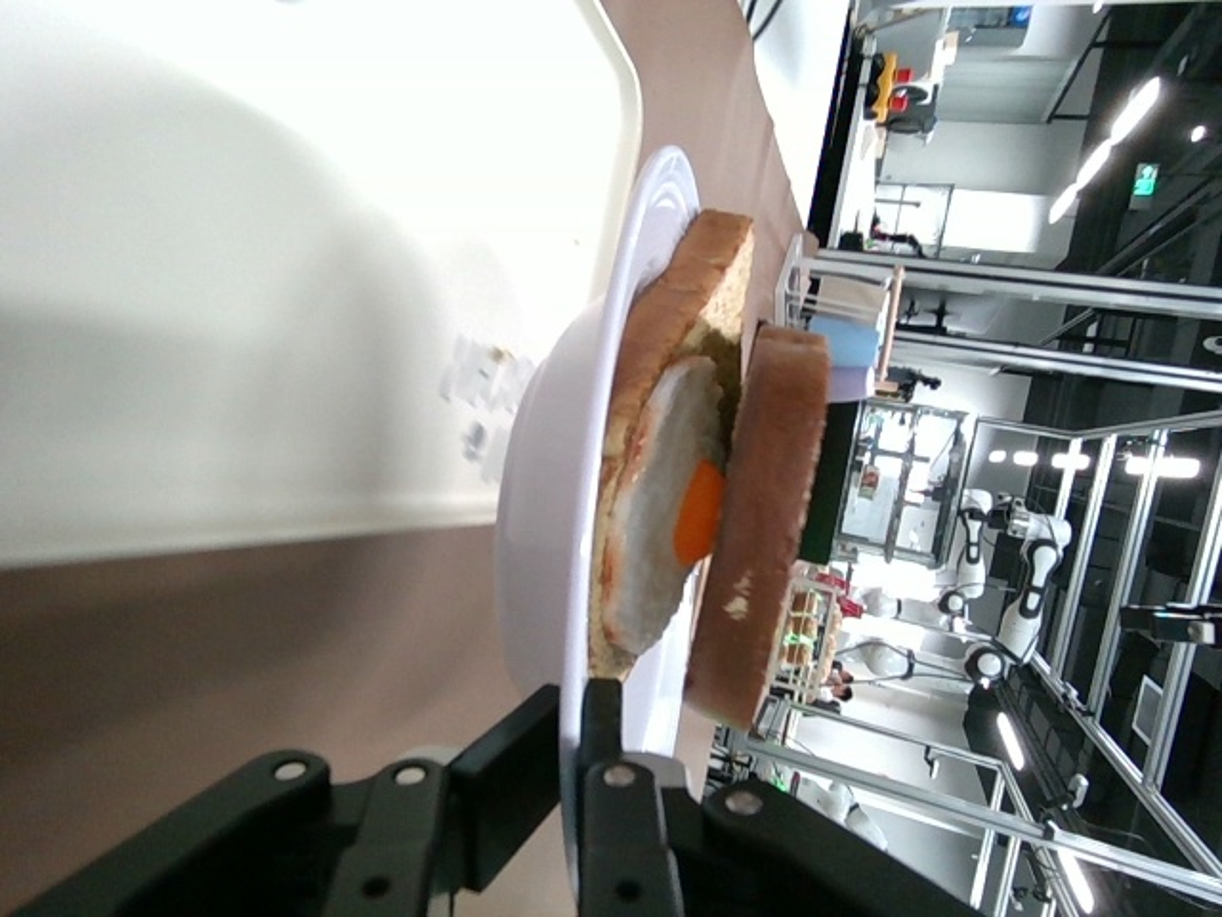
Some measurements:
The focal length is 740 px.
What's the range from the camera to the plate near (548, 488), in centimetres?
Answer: Somewhere near 15.8 cm.
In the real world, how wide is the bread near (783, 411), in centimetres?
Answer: roughly 1.6 cm
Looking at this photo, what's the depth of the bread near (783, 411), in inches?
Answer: Close to 6.2 in.
